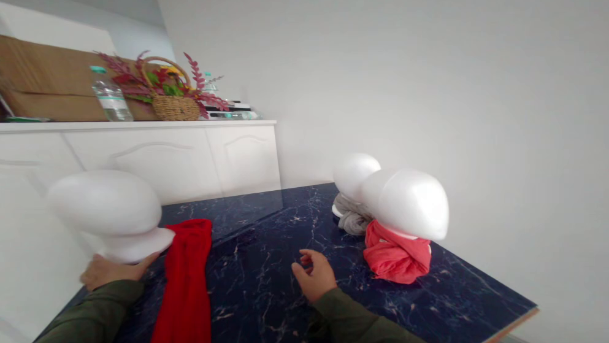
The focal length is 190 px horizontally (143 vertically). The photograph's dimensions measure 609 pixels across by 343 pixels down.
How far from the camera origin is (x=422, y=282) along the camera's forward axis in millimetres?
388

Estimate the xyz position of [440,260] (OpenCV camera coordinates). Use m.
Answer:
(0.337, 0.291, 0.448)

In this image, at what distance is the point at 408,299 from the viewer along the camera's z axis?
34.9 cm

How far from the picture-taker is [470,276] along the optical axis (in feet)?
1.287

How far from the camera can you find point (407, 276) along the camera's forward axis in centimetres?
38.4

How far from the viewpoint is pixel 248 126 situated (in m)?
1.050

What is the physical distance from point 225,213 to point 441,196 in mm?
691

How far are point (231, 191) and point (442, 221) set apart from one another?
986mm

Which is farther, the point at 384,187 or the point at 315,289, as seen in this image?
the point at 384,187

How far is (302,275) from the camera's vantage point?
349 mm

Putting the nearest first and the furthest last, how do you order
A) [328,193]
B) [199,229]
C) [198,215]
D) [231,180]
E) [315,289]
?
[315,289], [199,229], [198,215], [328,193], [231,180]

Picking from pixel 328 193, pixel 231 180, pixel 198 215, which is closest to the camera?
pixel 198 215

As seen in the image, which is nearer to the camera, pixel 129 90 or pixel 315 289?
pixel 315 289

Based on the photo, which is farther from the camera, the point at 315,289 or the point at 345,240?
the point at 345,240

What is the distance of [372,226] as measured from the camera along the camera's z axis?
19.84 inches

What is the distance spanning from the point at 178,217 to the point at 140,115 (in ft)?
1.786

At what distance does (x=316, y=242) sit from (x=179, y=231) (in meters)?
0.403

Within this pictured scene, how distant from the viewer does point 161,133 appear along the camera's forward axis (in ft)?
2.614

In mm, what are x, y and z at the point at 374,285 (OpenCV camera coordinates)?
(148, 318, 388)

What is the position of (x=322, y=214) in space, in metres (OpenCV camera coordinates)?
(0.067, 0.210, 0.702)

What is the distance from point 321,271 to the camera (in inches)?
13.84

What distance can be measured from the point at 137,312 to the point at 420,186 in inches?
24.31

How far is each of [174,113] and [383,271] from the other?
95.0 cm
